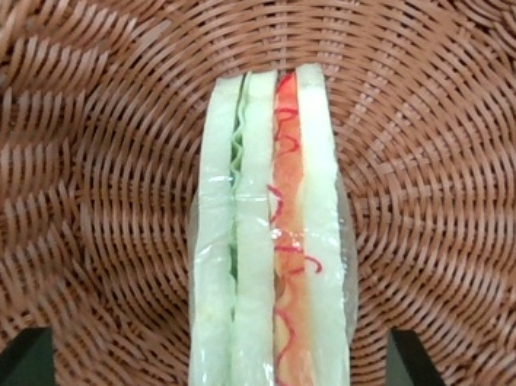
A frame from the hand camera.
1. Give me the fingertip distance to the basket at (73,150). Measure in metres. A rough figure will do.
That's about 0.14 m.
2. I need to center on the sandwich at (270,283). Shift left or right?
Right.
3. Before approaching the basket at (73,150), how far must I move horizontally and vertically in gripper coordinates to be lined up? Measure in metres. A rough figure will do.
It's 0.08 m to the left and 0.04 m up.
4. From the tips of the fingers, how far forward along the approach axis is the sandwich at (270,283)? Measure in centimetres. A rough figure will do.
2 cm from the fingertips.
